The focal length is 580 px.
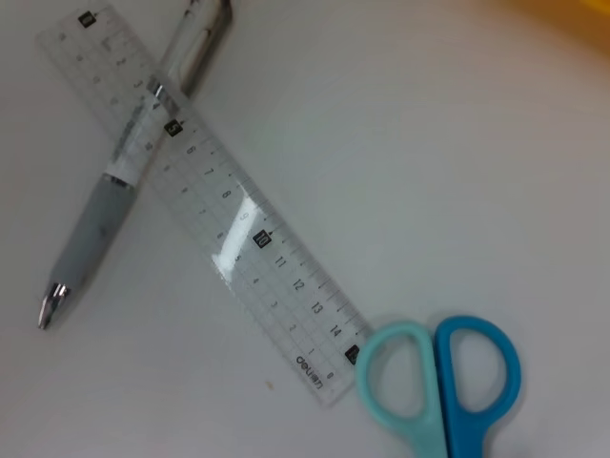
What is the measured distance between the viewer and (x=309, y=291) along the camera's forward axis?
0.647ft

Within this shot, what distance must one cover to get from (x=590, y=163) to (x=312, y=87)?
0.102 metres

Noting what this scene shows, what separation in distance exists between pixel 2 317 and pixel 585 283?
0.198 m

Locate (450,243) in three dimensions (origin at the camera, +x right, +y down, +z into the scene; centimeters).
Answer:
(4.8, 0.5, 19.9)

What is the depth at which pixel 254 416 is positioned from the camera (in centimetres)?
19.0

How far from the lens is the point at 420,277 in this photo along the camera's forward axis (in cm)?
19.7

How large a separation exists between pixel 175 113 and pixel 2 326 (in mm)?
95

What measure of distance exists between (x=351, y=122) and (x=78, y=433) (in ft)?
0.462

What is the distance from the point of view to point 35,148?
0.212m

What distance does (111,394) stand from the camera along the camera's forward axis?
0.193 m

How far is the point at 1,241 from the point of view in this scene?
20.5cm

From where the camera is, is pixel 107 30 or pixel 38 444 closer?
pixel 38 444

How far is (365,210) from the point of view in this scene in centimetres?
20.3

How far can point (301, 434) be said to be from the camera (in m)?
0.188

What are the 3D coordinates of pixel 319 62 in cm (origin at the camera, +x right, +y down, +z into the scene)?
(0.3, -6.2, 21.6)

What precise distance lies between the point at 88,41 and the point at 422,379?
17.3cm

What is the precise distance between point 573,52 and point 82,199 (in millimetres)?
185

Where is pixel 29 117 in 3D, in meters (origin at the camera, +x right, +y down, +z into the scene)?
(-0.104, -0.041, 0.215)

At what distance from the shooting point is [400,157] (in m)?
0.206
